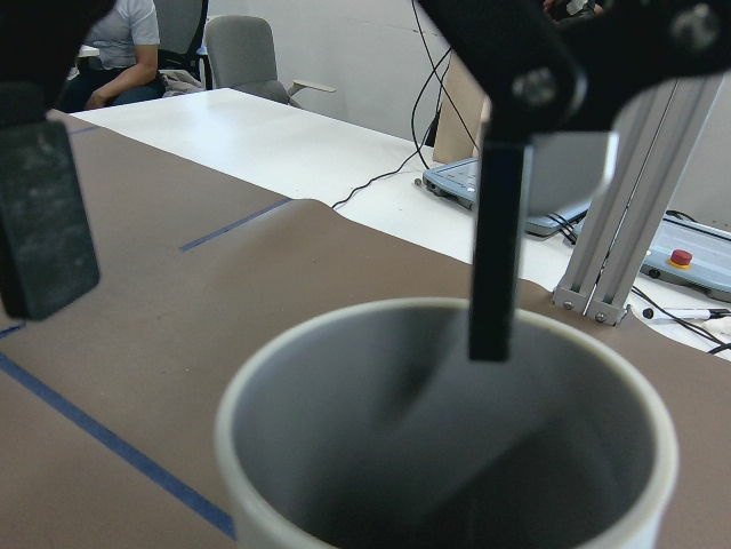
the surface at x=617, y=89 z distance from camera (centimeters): 10
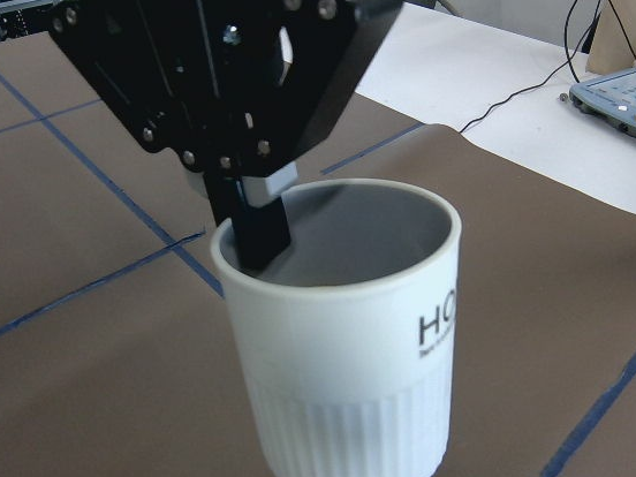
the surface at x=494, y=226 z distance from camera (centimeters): 58
